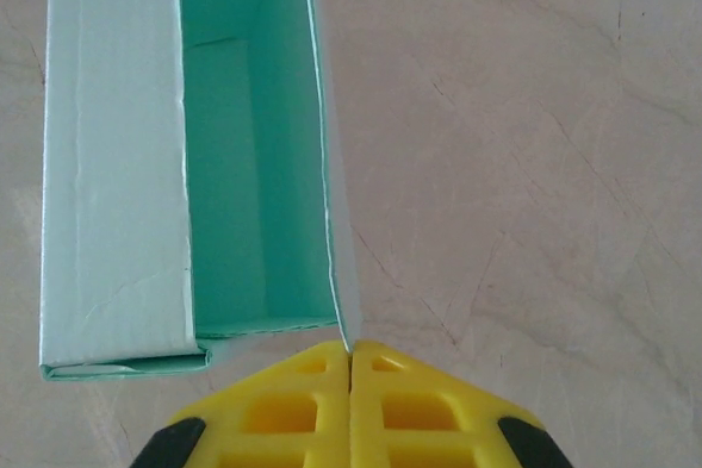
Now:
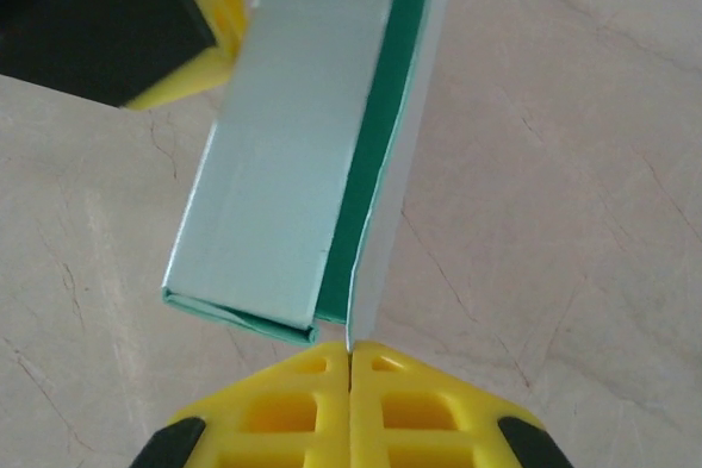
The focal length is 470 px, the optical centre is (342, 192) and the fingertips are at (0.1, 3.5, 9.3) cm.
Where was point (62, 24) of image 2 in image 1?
out of view
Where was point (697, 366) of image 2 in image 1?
[611, 307]
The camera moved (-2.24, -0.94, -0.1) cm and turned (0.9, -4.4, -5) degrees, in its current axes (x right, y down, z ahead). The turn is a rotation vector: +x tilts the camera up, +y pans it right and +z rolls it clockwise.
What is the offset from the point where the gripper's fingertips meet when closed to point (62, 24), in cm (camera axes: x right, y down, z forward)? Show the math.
In image 1: out of view, so can't triangulate
Estimated depth ≈ 10.4 cm
Right of the camera = (x − centre x) × depth ÷ focal length = (62 − 342) × 10.4 ÷ 470 = -6.2 cm
Down from the camera = (y − centre y) × depth ÷ focal length = (24 − 192) × 10.4 ÷ 470 = -3.7 cm
From the fingertips = (right, down, depth) − fingertips = (-6.2, -3.7, 10.4) − (0.1, 3.5, 9.3) = (-6.3, -7.2, 1.1) cm
Would the fingertips close on that exact spot? no
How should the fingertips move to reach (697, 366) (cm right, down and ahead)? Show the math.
In image 1: (611, 307)
Lens distortion: small
Corrected for the turn = (611, 307) rotated by (-0.9, 4.4, 5) degrees = (650, 347)
Parallax in x = 650 − 697 = -47 px
Pixels from centre = 650 − 342 = 308 px
Depth = (focal length × move right − pixels from centre × move ahead) ÷ parallax = (470 × (-2.24) − 308 × (-0.1)) ÷ (-47) = (-1052.8 − (-30.8)) ÷ (-47) = -1022 ÷ (-47) = 21.7 cm
Right of the camera ≈ 16.6 cm
Down from the camera ≈ 8.2 cm
From the fingertips = (right, down, depth) − fingertips = (16.6, 8.2, 21.7) − (0.1, 3.5, 9.3) = (16.5, 4.7, 12.4) cm
Would the fingertips close on that exact spot? no
